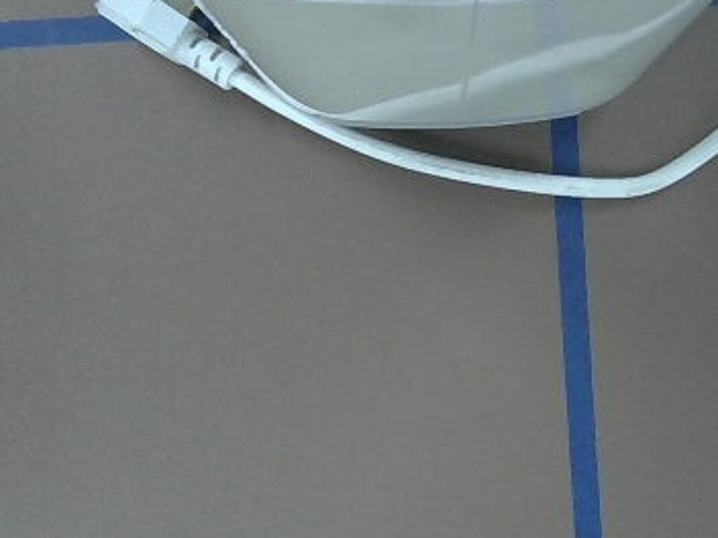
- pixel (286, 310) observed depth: 35.0 centimetres
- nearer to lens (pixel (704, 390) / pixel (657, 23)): Pixel (657, 23)
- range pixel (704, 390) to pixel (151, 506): 20.6 centimetres
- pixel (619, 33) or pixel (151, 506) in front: Pixel (619, 33)
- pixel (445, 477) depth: 34.4 centimetres
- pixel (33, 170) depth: 35.9 centimetres
